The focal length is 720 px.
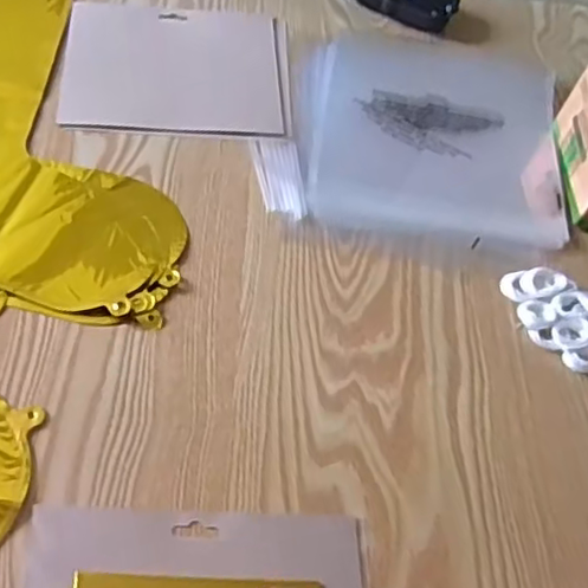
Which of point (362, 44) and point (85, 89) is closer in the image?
point (85, 89)

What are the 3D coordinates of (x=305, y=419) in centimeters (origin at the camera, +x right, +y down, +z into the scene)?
(0.6, 8.3, 47.9)

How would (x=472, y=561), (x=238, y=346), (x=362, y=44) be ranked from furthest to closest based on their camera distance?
1. (x=362, y=44)
2. (x=238, y=346)
3. (x=472, y=561)

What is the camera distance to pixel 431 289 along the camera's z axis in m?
0.560

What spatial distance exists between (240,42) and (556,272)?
0.355m

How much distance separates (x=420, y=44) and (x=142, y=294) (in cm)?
41.7

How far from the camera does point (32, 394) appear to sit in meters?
0.450

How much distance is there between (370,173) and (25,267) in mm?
294

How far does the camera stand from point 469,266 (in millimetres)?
583

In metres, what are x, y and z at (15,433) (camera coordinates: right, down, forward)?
(-0.175, 0.088, 0.428)

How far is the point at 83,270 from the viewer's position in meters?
0.509

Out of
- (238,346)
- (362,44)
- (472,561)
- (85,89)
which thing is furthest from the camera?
(362,44)

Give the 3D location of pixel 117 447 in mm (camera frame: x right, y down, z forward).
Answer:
(-112, 97, 438)

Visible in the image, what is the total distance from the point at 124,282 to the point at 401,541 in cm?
25.2

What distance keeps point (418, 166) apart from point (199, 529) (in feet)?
1.193

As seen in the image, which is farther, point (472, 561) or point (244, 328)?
point (244, 328)

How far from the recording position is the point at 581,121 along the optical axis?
63.7 cm

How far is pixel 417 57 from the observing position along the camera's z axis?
2.383ft

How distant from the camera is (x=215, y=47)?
2.272 ft

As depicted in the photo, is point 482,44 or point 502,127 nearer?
point 502,127

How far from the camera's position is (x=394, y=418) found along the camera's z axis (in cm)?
49.2

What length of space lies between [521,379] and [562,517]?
0.098 m

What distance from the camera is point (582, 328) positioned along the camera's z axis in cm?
54.9
